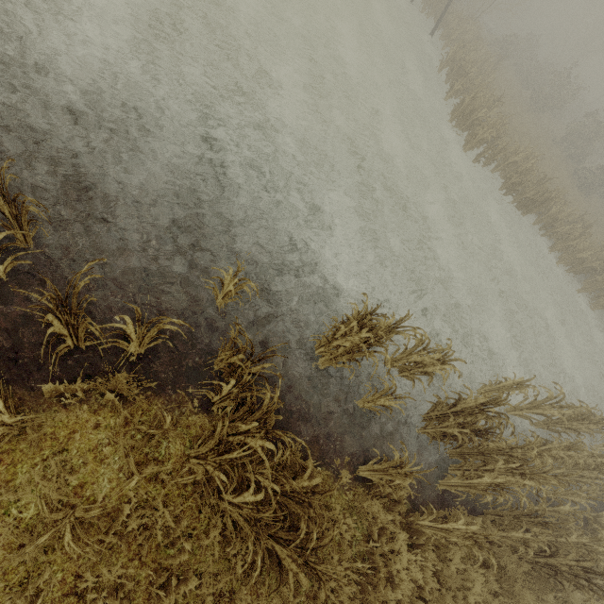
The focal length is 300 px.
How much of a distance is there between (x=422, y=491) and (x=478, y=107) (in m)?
18.4

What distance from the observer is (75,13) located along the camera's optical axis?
6680 mm

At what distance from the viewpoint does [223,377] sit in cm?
503

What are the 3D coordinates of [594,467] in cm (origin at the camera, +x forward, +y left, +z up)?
(777, -752, -426)

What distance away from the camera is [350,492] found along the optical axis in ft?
17.6

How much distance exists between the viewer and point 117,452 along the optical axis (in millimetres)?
3971

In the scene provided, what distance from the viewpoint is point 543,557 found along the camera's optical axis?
6004 mm

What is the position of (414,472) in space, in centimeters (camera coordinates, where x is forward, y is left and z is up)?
(472, -176, -266)

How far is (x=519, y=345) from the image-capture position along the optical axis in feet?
35.5

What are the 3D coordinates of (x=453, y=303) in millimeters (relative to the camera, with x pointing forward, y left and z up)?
(9781, -4906, -46)

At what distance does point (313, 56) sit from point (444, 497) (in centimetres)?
1513

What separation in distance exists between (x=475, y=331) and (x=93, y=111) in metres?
11.4

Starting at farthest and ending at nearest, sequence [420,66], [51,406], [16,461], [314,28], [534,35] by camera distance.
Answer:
[534,35] → [420,66] → [314,28] → [51,406] → [16,461]

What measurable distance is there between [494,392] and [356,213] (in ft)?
20.2

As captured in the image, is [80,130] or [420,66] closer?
[80,130]

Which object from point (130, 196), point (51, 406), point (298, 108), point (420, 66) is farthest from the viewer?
point (420, 66)

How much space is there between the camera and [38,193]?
4.78 m

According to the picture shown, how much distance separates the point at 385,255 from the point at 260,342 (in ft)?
16.7

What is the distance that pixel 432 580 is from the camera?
17.5 ft

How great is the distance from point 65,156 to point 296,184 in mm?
4980

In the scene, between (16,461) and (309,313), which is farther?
(309,313)

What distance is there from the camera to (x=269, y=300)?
20.3 feet

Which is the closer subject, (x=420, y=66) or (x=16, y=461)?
(x=16, y=461)
